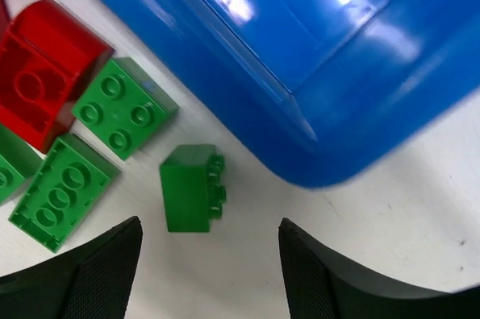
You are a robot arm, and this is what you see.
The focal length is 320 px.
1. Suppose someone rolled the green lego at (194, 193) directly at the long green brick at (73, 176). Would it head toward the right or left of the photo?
left
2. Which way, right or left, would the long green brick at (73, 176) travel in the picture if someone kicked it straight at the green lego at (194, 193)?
right
